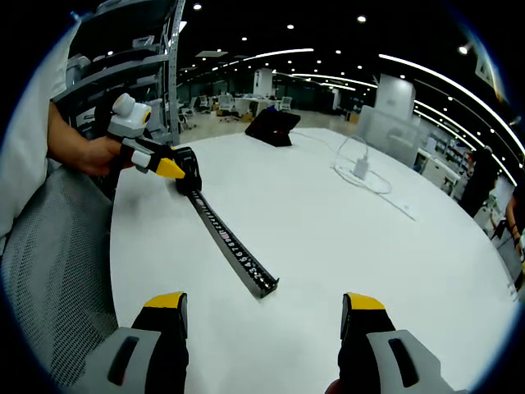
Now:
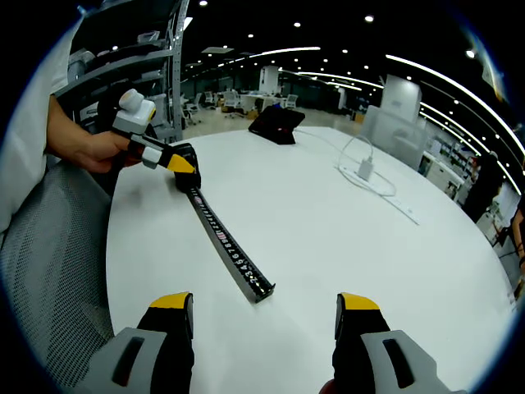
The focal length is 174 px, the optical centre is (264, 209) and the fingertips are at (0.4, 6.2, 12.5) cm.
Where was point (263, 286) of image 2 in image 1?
[267, 281]
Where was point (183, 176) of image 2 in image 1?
[184, 179]
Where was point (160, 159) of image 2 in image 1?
[149, 163]
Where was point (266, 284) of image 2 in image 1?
[270, 279]
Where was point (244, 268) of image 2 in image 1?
[248, 264]
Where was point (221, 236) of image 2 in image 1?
[224, 236]
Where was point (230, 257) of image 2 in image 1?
[234, 255]
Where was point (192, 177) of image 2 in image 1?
[192, 180]
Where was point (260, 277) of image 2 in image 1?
[264, 273]
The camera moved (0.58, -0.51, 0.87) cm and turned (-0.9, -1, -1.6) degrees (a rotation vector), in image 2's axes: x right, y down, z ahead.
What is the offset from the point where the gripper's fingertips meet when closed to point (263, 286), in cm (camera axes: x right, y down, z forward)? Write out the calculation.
Same point in image 1: (267, 281)
Lens distortion: small
With the camera's turn undone = (267, 281) rotated by (0.9, 1, 1.6) degrees = (268, 278)
Disparity in y = 278 - 286 = -8 px, too small to triangulate
Depth by eye ~ 17.5 cm
Right of the camera ~ -0.1 cm
Down from the camera ~ 8.3 cm
From the fingertips = (right, down, depth) - fingertips = (-0.1, 8.3, 17.5) - (0.4, 6.2, 12.5) = (-0.5, 2.1, 5.0) cm
If I closed now, would that point be between the fingertips? no
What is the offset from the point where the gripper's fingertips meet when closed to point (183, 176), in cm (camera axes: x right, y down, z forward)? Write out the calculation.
Same point in image 1: (184, 179)
Lens distortion: small
With the camera's turn undone = (184, 179) rotated by (0.9, 1, 1.6) degrees = (188, 174)
Disparity in x = 188 - 183 = 5 px, too small to triangulate
Depth by eye ~ 30.0 cm
Right of the camera ~ -15.4 cm
Down from the camera ~ -6.1 cm
From the fingertips = (right, down, depth) - fingertips = (-15.4, -6.1, 30.0) - (0.4, 6.2, 12.5) = (-15.8, -12.3, 17.5) cm
If I closed now, would that point be between the fingertips? no
